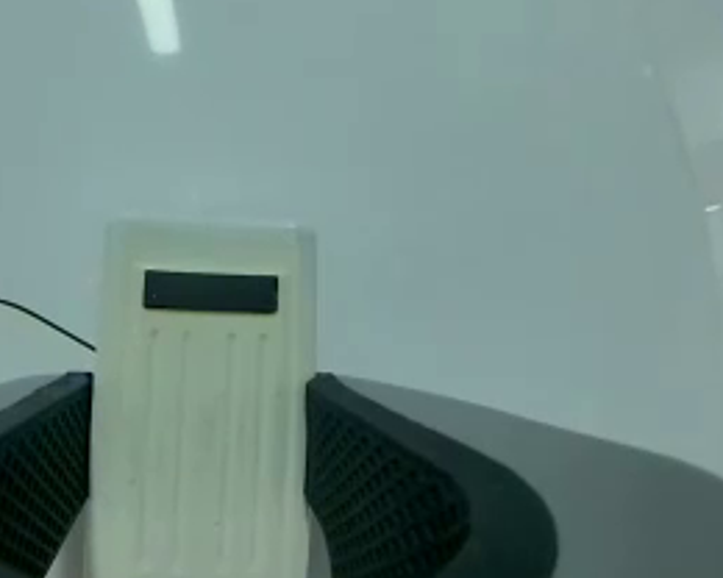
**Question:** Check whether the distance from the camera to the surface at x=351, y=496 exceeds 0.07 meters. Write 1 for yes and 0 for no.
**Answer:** 1

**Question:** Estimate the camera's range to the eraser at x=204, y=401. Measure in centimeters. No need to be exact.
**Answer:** 9 centimeters.

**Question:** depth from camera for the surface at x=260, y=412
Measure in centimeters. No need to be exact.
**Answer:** 10 centimeters.

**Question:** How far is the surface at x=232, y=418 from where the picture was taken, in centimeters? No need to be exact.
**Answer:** 10 centimeters.

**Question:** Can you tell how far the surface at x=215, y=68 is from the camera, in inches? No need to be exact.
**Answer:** 5 inches.

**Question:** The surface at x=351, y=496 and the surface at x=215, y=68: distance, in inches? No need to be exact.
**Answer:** 5 inches.

